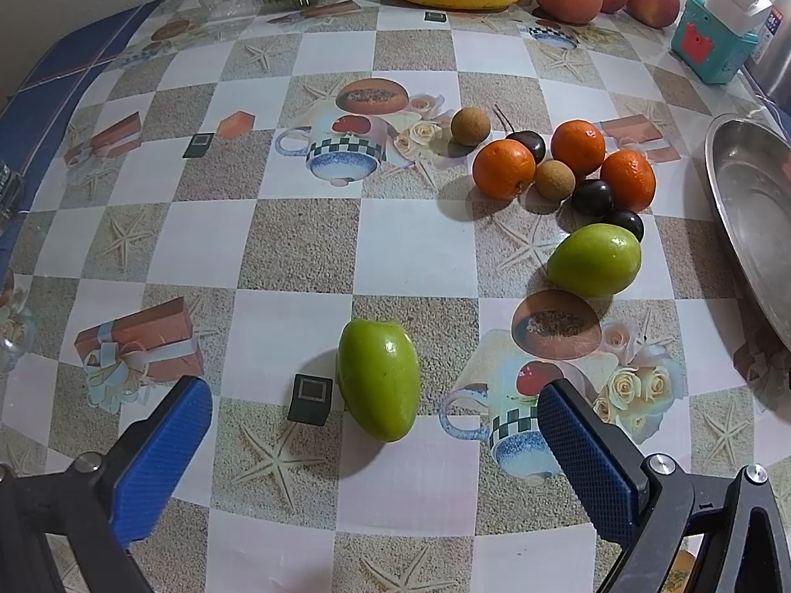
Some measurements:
Question: will need to grip the oblong green fruit at x=378, y=379, how wide is it
Use cm. No need to be exact. Return JSON.
Answer: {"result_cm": 4}

Question: Which of the rounder green fruit at x=595, y=258 and the worktop is at the front, depth-wise? Return JSON.
Answer: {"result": "rounder green fruit"}

Question: Before I go further, how long is the oblong green fruit at x=378, y=379 in cm? No need to be exact. Return JSON.
Answer: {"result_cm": 5}

Question: What depth does the camera see the oblong green fruit at x=378, y=379 at in cm? No need to be exact. Return JSON.
Answer: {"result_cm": 16}

Question: What's the straight distance from the rounder green fruit at x=595, y=258 over to the worktop at x=301, y=229 in cm? No need to be exact. Return JSON.
Answer: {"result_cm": 16}

